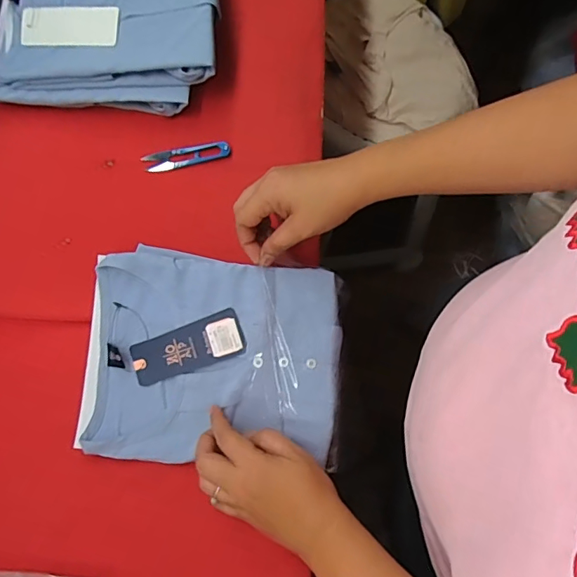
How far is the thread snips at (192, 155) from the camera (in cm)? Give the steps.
Edge pixels: (145, 169), (232, 150)
Real span ≈ 10.6 cm
Span in pixels = √((232 - 145)² + (169 - 150)²) = 89 px
Focal length ≈ 480 px
Distance from the camera = focal length × real span / span in pixels = 480 × 10.6 / 89 = 57.2 cm
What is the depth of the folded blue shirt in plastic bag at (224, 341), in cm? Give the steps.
Edge pixels: (86, 360), (340, 360)
Real span ≈ 26.5 cm
Span in pixels = 340 - 86 = 254 px
Distance from the camera = focal length × real span / span in pixels = 480 × 26.5 / 254 = 50.1 cm
